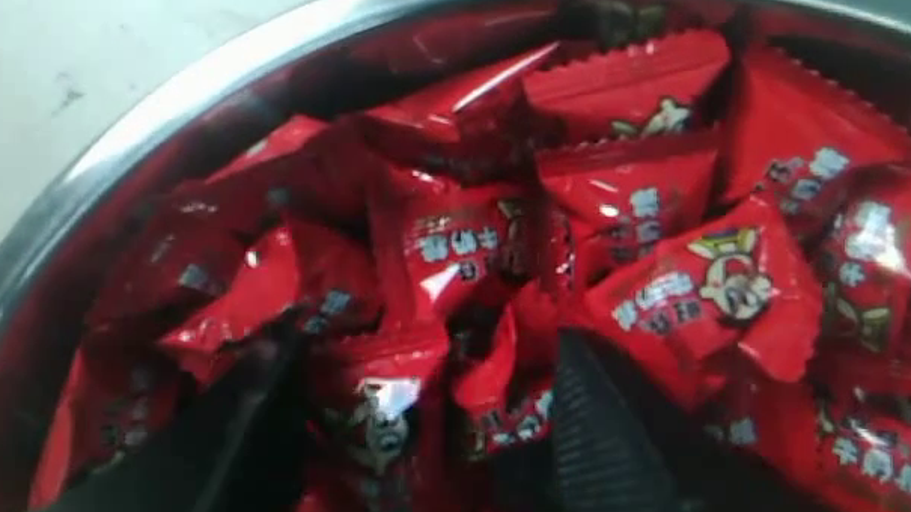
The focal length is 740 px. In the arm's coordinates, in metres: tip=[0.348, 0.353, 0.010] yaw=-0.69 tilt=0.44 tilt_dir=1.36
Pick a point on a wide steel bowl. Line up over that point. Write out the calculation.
Wide steel bowl: pixel (321, 57)
Going straight down, the gripper lands at: (431, 382)
Gap right in the picture ≈ -0.018 m
Gap up in the picture ≈ 0.052 m
Picture right, in the arm's axes = (cos(yaw), sin(yaw)) = (cos(-0.69), sin(-0.69)) = (0.771, -0.637)
Picture up, in the arm's axes = (-sin(yaw), cos(yaw)) = (0.637, 0.771)
Move = gap right × picture right + gap up × picture up = -0.018 × (0.771, -0.637) + 0.052 × (0.637, 0.771) = (0.019, 0.052) m
New position = tip + move = (0.348, 0.353) + (0.019, 0.052) = (0.367, 0.405) m
Distance to move = √(0.019² + 0.052²) = 0.055 m
Lined up already (within 0.02 m)? 0.055 ≥ 0.02, so no
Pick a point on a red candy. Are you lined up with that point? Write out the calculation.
Red candy: pixel (792, 154)
Going straight down, the gripper lands at: (431, 382)
Gap right in the picture ≈ 0.055 m
Gap up in the picture ≈ 0.038 m
Picture right, in the arm's axes = (cos(yaw), sin(yaw)) = (cos(-0.69), sin(-0.69)) = (0.771, -0.637)
Picture up, in the arm's axes = (-sin(yaw), cos(yaw)) = (0.637, 0.771)
Move = gap right × picture right + gap up × picture up = 0.055 × (0.771, -0.637) + 0.038 × (0.637, 0.771) = (0.067, -0.006) m
New position = tip + move = (0.348, 0.353) + (0.067, -0.006) = (0.415, 0.347) m
Distance to move = √(0.067² + (-0.006)²) = 0.067 m
Lined up (within 0.02 m)? 0.067 ≥ 0.02, so no
